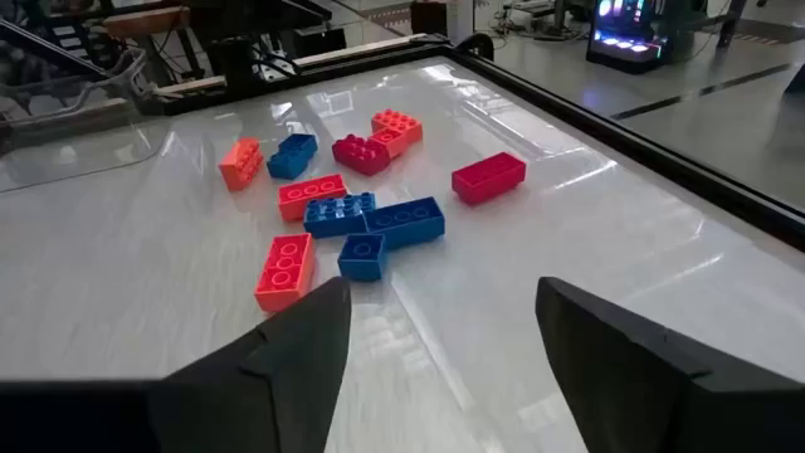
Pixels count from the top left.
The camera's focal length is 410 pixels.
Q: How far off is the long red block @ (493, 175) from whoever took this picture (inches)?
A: 15.0 inches
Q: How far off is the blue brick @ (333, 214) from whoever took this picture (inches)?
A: 14.2 inches
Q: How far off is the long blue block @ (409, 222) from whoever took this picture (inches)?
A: 13.4 inches
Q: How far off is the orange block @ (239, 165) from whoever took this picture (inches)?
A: 17.4 inches
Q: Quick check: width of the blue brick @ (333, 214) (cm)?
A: 3.3 centimetres
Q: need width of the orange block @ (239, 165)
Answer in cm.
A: 3.4 centimetres
